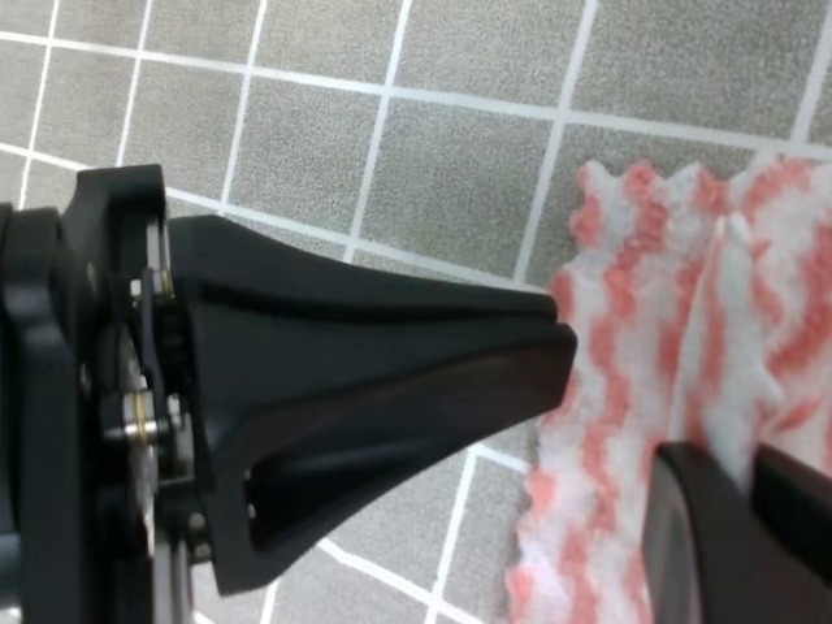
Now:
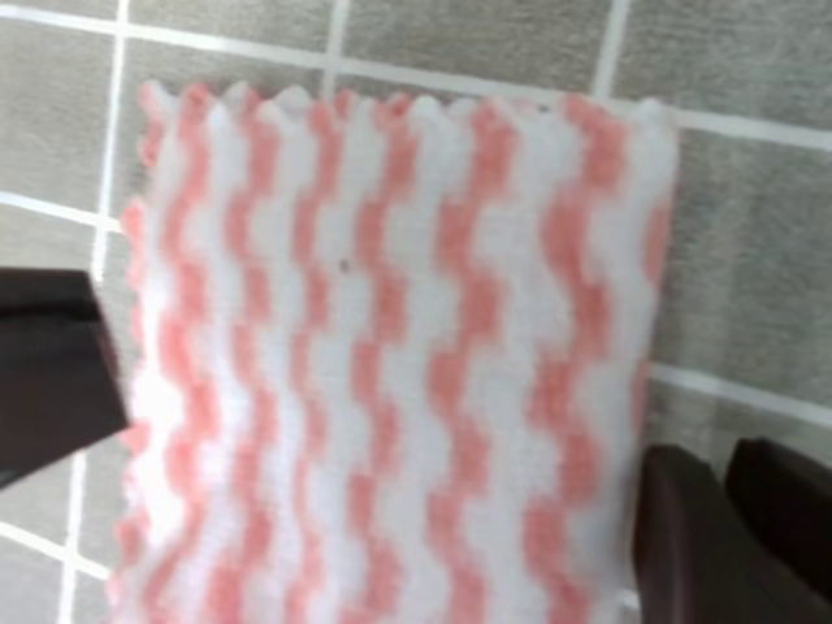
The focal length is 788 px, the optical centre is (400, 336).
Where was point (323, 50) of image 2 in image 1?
[787, 138]
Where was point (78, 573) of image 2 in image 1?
[439, 616]
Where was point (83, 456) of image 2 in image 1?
[463, 504]
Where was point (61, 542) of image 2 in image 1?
[428, 587]
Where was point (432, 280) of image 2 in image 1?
out of view
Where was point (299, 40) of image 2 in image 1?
[760, 129]
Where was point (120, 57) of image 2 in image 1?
[557, 140]
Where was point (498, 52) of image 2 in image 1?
out of view
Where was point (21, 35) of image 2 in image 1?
[455, 119]
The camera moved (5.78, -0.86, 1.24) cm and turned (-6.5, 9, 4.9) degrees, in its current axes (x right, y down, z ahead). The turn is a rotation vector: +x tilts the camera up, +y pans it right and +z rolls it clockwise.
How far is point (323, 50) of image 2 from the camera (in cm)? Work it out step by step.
Match in image 1: (787, 138)
Lens distortion: small
Without the rotation = (787, 138) rotated by (6.5, -9, -4.9) degrees = (633, 28)
Parallax in x = 633 - 323 = 310 px
Pixels from centre = 633 - 400 = 233 px
Depth = (focal length * move right - pixels from centre * move ahead) / parallax = (788 * 5.78 - 233 * 1.24) / 310 = (4554.64 - 288.92) / 310 = 4265.72 / 310 = 13.8 cm
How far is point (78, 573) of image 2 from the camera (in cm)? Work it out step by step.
Match in image 1: (439, 616)
Lens distortion: small
Without the rotation = (439, 616) rotated by (6.5, -9, -4.9) degrees = (335, 520)
Parallax in x = 335 - 78 = 257 px
Pixels from centre = 335 - 400 = -65 px
Depth = (focal length * move right - pixels from centre * move ahead) / parallax = (788 * 5.78 - (-65) * 1.24) / 257 = (4554.64 - (-80.6)) / 257 = 4635.24 / 257 = 18.0 cm
